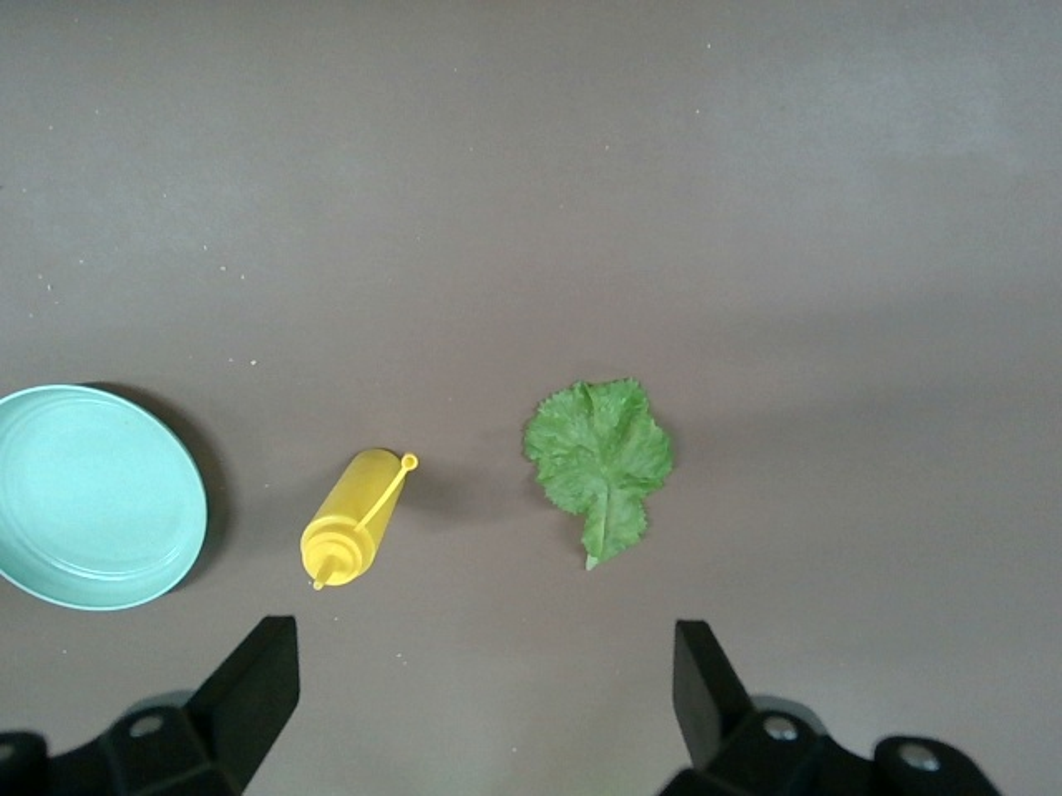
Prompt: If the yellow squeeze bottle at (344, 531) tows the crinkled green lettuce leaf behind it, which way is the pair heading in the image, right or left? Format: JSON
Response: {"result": "left"}

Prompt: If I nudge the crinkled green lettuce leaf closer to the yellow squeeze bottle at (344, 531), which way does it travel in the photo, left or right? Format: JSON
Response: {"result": "left"}

